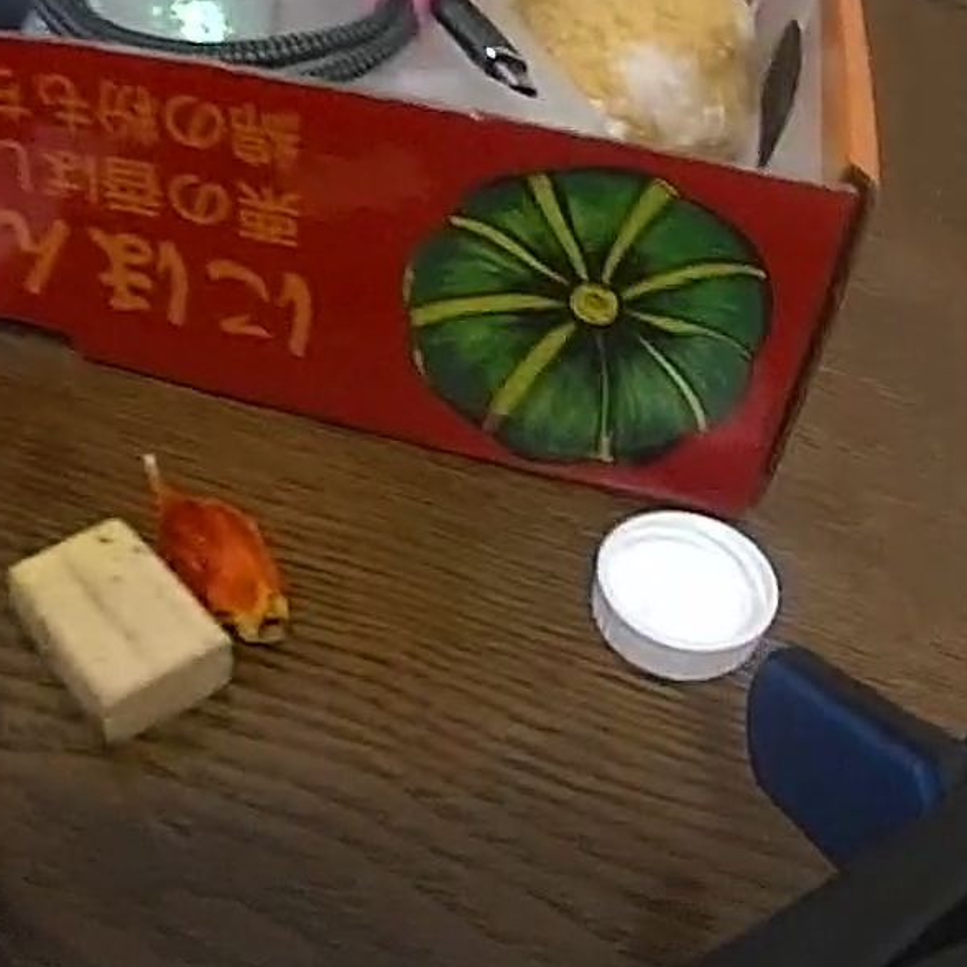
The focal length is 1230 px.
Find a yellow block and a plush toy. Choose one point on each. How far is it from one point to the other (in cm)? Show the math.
Yellow block: at (122, 652), depth ≈ 16.9 cm
Plush toy: at (632, 18), depth ≈ 27.9 cm
Difference in the image plane ≈ 15.8 cm
Depth difference = 27.9 − 16.9 = 11.0 cm
Total distance = √(difference in the image plane² + depth difference²) = √(15.8² + 11.0²) = 19.3 cm
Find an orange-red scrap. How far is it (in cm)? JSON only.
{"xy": [224, 561], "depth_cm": 18.4}
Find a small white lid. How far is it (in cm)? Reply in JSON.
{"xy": [684, 594], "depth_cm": 18.7}
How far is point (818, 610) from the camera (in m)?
0.198
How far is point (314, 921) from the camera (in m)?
0.150
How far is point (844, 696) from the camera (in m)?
0.112
